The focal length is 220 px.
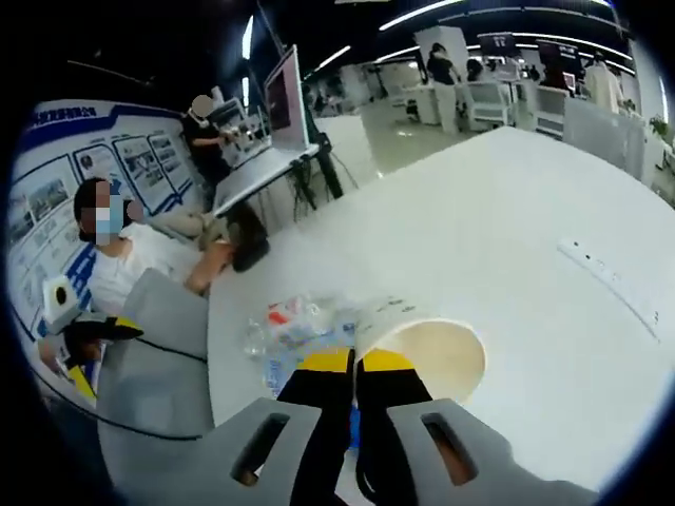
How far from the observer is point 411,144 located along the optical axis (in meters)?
3.013

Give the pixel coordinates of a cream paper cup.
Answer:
(427, 353)

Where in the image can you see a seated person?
(105,264)

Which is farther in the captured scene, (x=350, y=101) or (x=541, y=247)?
(x=350, y=101)

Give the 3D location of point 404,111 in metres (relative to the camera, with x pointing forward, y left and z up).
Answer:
(4.182, -1.178, 2.961)

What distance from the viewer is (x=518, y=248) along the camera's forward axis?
0.900 ft

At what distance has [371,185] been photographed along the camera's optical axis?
1.859ft

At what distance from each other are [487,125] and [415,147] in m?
1.122

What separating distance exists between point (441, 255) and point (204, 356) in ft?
1.491

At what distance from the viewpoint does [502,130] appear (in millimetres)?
669

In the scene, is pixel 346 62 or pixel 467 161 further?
pixel 346 62

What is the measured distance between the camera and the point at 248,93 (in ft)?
10.580

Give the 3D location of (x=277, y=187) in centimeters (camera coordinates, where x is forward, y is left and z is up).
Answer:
(182.2, 63.3, 50.8)

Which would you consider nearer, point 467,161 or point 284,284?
point 284,284

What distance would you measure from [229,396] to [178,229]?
4.179 ft

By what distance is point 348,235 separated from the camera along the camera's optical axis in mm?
429

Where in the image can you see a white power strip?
(612, 279)

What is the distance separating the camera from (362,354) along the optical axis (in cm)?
9.3

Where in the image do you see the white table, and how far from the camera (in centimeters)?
(496,211), 34.9 centimeters

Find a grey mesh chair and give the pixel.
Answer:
(158, 353)

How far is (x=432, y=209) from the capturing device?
41.1 centimetres

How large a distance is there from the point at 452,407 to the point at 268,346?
0.263 metres

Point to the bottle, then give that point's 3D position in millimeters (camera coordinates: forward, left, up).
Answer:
(280, 319), at (248, 85, -89)
